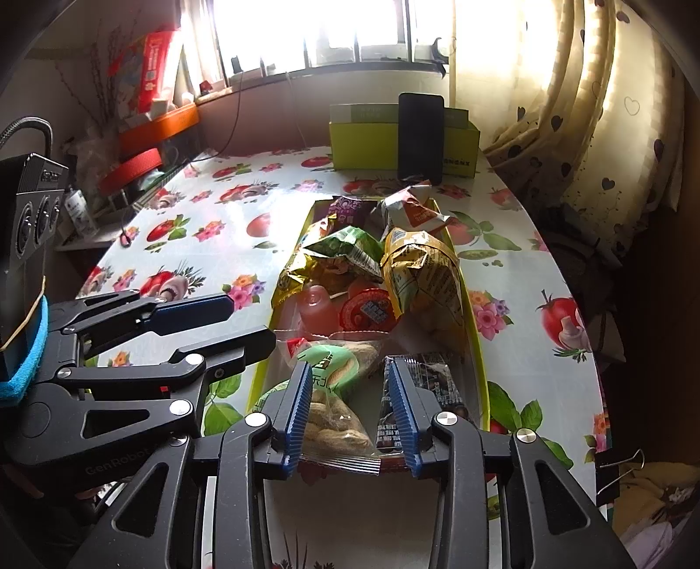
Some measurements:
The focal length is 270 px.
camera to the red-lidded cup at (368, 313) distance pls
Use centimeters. About 20.2 centimeters
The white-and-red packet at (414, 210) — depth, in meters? About 0.246 meters
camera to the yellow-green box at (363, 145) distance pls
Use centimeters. About 43.2 centimeters
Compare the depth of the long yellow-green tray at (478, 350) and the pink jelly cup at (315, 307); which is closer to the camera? The long yellow-green tray
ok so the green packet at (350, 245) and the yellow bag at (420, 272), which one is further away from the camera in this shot The green packet
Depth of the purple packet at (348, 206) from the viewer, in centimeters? About 28.6 centimeters
